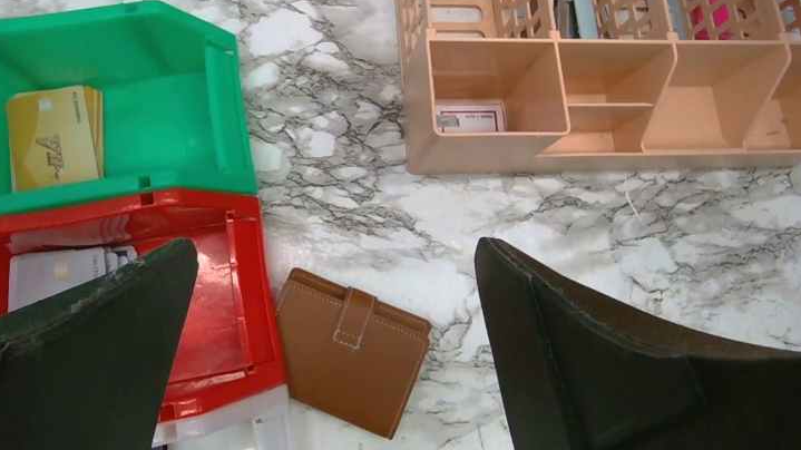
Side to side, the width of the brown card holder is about 96 mm.
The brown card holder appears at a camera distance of 313 mm.
